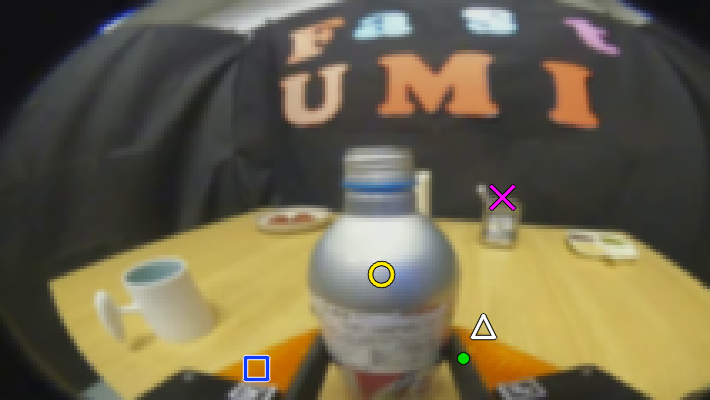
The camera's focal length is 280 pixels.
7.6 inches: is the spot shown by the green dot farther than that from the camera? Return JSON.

{"value": false}

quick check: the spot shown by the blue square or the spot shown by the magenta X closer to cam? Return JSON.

{"value": "spot shown by the blue square"}

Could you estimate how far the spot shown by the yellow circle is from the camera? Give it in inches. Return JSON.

{"value_in": 3.5}

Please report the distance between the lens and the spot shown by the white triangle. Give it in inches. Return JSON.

{"value_in": 9.0}

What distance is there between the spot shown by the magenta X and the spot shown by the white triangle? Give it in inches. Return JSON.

{"value_in": 25.8}

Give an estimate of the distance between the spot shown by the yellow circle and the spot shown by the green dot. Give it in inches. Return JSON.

{"value_in": 2.4}

